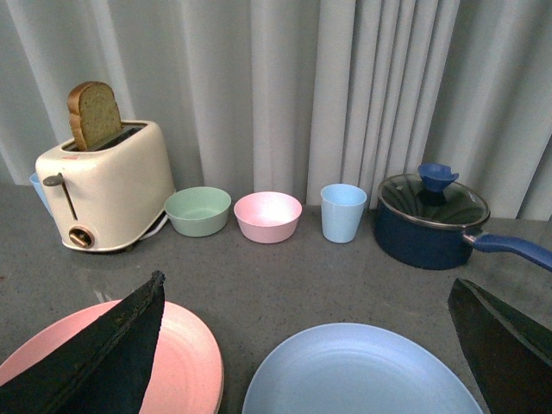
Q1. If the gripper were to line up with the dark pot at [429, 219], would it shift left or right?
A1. right

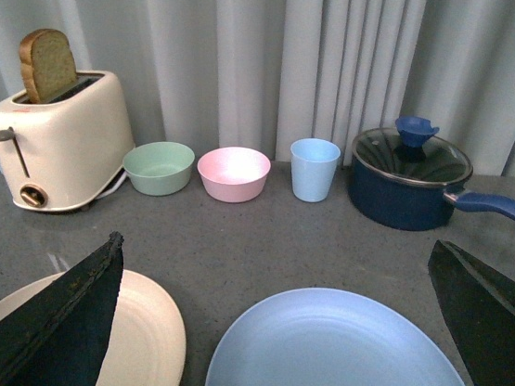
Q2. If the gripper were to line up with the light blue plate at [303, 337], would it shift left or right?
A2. right

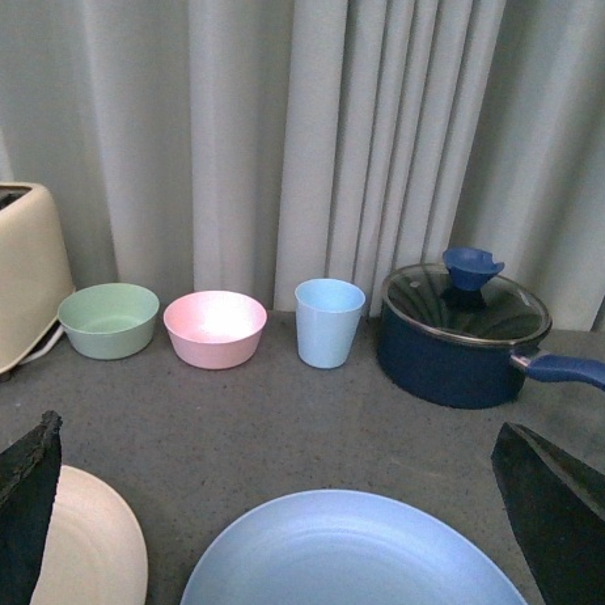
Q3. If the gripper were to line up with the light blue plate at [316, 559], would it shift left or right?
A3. right

